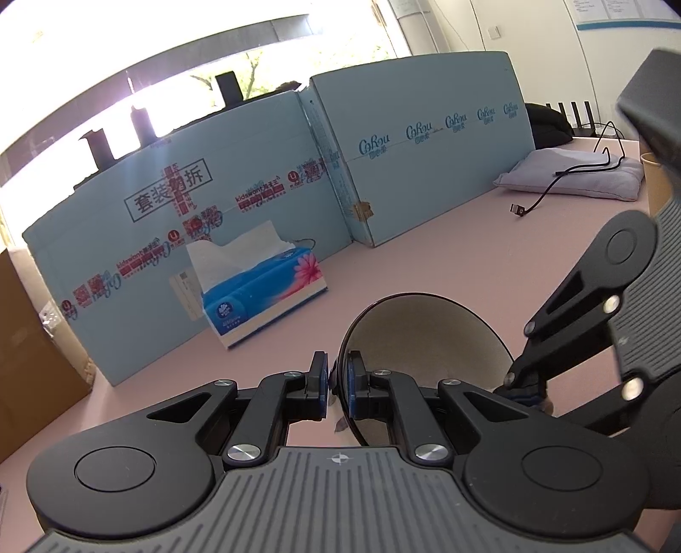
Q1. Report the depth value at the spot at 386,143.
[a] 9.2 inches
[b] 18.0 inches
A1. [b] 18.0 inches

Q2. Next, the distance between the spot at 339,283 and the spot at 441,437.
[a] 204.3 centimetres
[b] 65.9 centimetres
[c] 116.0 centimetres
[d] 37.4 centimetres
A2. [d] 37.4 centimetres

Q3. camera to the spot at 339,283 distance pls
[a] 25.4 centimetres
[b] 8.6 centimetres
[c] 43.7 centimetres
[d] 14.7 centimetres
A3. [c] 43.7 centimetres

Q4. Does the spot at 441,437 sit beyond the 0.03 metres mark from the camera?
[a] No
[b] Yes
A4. [b] Yes

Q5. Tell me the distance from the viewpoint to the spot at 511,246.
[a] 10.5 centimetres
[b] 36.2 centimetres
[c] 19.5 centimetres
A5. [b] 36.2 centimetres

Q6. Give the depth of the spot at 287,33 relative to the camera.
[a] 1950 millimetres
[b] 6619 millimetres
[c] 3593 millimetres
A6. [a] 1950 millimetres

